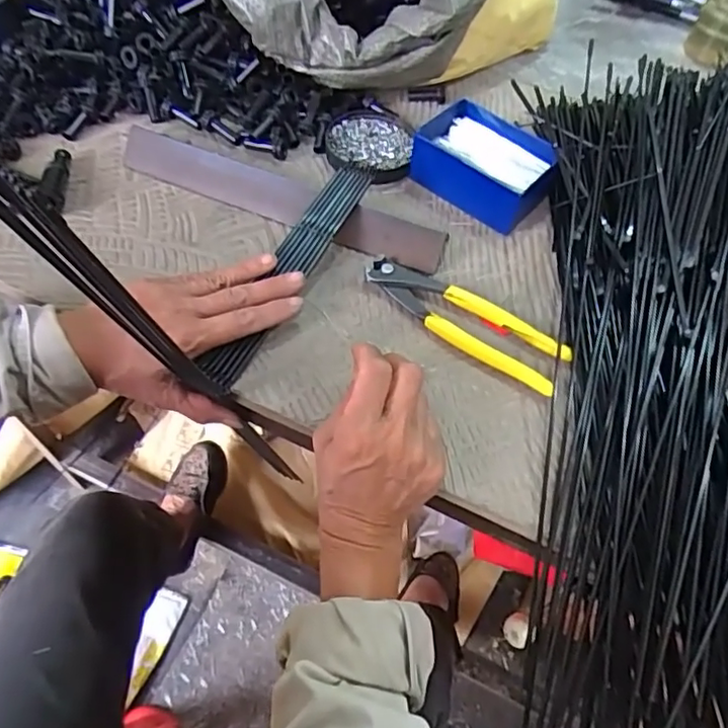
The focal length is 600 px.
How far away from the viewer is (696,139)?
0.476m

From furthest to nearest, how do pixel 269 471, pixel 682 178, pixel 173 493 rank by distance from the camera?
pixel 269 471 → pixel 173 493 → pixel 682 178

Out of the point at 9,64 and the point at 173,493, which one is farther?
the point at 173,493

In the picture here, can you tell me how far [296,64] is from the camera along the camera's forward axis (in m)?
0.558

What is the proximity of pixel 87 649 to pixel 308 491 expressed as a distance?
2.103 ft

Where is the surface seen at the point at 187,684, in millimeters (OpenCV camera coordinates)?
(-295, 537, 1011)

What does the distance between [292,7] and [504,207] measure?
10.36 inches

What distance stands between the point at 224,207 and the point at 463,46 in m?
0.281

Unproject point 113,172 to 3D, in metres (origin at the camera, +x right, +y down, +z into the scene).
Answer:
(-0.218, -0.167, 0.520)

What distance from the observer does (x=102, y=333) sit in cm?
38.5

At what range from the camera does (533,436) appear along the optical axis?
0.401m

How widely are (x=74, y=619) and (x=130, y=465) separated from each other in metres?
0.635

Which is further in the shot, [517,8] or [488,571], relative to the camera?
[488,571]

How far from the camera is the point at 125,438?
1295 mm

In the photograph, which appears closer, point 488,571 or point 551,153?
point 551,153

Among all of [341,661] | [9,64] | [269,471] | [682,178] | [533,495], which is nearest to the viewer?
[341,661]

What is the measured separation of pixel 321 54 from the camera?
548 millimetres

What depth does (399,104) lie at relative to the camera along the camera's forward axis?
0.608m

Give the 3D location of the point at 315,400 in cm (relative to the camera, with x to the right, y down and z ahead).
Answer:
(-3.3, 2.5, 41.2)

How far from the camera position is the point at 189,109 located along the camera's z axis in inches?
21.66

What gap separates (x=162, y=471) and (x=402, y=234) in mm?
803

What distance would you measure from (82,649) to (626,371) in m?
0.477

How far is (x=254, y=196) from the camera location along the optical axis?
1.637 ft
